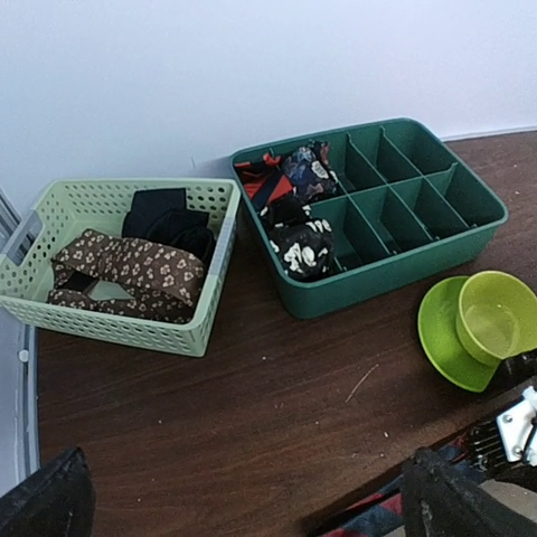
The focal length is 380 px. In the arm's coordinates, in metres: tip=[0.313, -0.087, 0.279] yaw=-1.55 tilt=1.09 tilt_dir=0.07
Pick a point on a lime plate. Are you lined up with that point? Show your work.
Lime plate: at (441, 335)
Spot straight below the gripper: (274, 513)
Offset right in the picture ≈ 0.197 m
Offset up in the picture ≈ 0.172 m
Picture right, in the arm's axes = (cos(yaw), sin(yaw)) = (cos(-1.55), sin(-1.55)) = (0.021, -1.000)
Picture up, in the arm's axes = (-sin(yaw), cos(yaw)) = (1.000, 0.021)
Move = offset right × picture right + offset up × picture up = 0.197 × (0.021, -1.000) + 0.172 × (1.000, 0.021) = (0.176, -0.193) m
New position = tip + move = (0.313, -0.087) + (0.176, -0.193) = (0.489, -0.280) m
Distance to move = √(0.176² + (-0.193)²) = 0.261 m
Lined up (within 0.02 m)? 0.261 ≥ 0.02, so no
